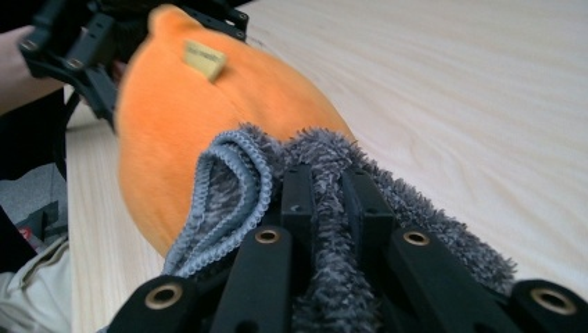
<question>Where along the depth axis is the plush at [180, 110], counting from the camera in meters? Not visible? Then just say "None".</question>
<answer>0.134</answer>
<question>Point to the cloth, then give the depth in meters. Not visible? Then just say "None".</question>
<answer>[229, 181], 0.095 m</answer>
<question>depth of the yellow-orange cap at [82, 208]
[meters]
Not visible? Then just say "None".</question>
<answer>None</answer>
